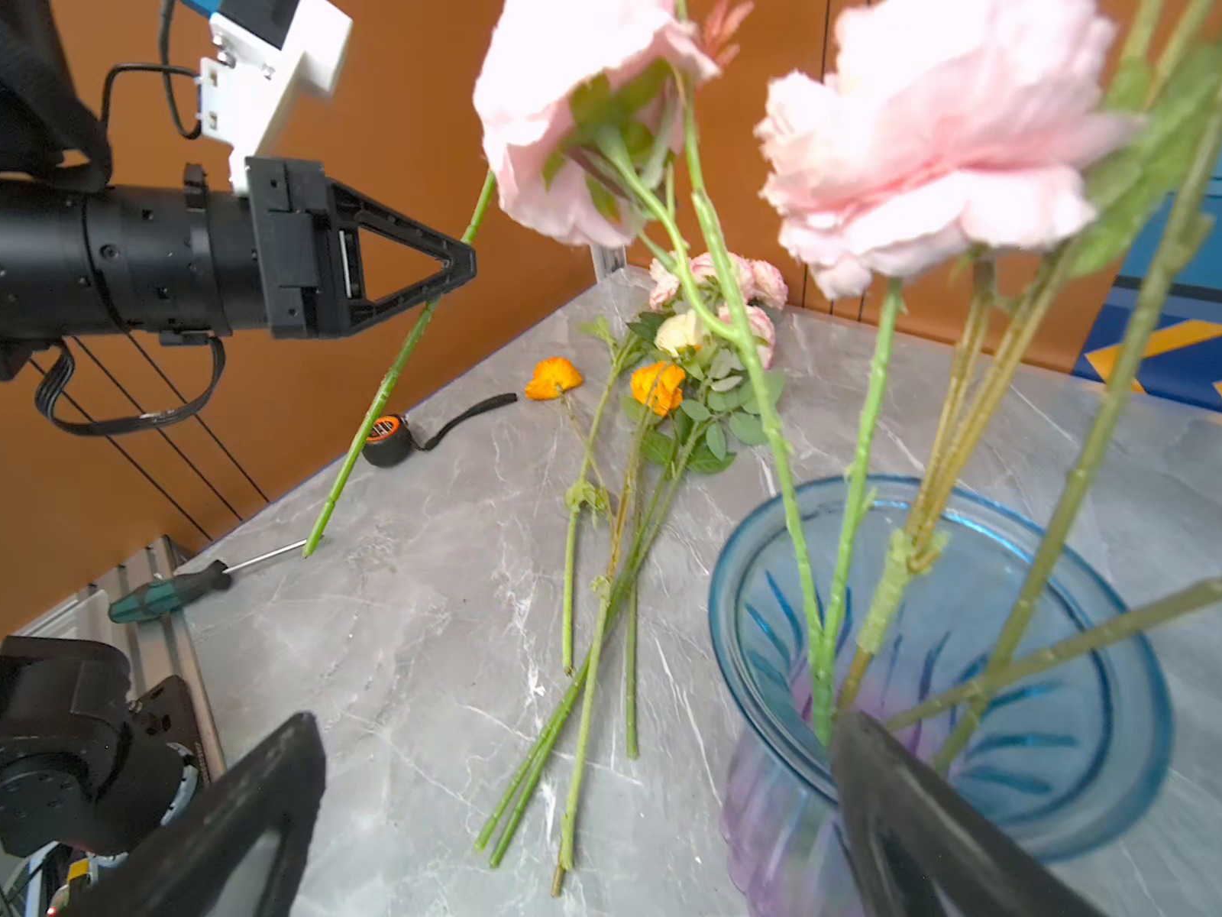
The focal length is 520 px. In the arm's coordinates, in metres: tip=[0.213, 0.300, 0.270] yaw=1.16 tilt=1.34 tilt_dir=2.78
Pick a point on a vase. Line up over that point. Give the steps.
Vase: at (1059, 769)
Spot straight below the gripper: below the picture
Offset right in the picture ≈ 0.105 m
Offset up in the picture ≈ 0.005 m
Picture right, in the arm's axes = (cos(yaw), sin(yaw)) = (cos(1.16), sin(1.16)) = (0.399, 0.917)
Picture up, in the arm's axes = (-sin(yaw), cos(yaw)) = (-0.917, 0.399)
Move = offset right × picture right + offset up × picture up = 0.105 × (0.399, 0.917) + 0.005 × (-0.917, 0.399) = (0.037, 0.098) m
Target = tip + move = (0.213, 0.300) + (0.037, 0.098) = (0.250, 0.398) m
Distance to move = √(0.037² + 0.098²) = 0.105 m
Lined up to begin with (within 0.02 m)? 0.105 ≥ 0.02, so no
